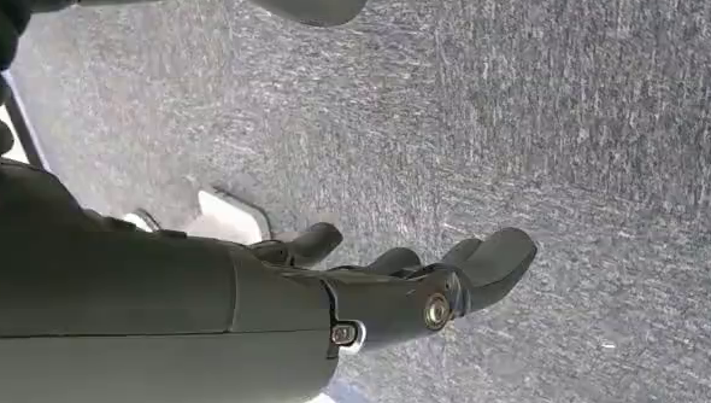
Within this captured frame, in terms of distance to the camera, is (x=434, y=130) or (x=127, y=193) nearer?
(x=434, y=130)

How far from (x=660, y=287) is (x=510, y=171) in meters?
0.233

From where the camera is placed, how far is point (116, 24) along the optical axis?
1.312 metres

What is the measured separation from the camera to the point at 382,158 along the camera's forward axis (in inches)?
33.54

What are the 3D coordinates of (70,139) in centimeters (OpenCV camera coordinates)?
(-102.3, -22.4, 193.1)

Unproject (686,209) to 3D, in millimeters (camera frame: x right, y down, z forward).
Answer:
(365, 9, 551)

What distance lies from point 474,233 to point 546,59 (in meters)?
0.292

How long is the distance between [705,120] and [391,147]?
17.38 inches

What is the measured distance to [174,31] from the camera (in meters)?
1.140

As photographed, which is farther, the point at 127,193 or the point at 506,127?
the point at 127,193

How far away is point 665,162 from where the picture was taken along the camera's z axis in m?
0.547

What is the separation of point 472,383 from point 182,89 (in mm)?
887

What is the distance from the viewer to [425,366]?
102.0cm

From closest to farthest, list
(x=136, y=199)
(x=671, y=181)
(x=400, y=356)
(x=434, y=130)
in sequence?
1. (x=671, y=181)
2. (x=434, y=130)
3. (x=400, y=356)
4. (x=136, y=199)

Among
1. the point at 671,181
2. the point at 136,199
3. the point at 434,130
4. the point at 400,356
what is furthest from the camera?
the point at 136,199

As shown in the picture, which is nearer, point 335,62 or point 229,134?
point 335,62

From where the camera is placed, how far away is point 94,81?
1.555m

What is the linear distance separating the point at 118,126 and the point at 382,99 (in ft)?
3.495

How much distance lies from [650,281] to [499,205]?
0.704 feet

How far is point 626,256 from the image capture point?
0.627 meters

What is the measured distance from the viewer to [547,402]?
0.833 meters

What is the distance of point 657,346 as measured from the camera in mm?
649

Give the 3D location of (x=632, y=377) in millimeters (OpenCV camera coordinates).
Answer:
(383, 243, 696)
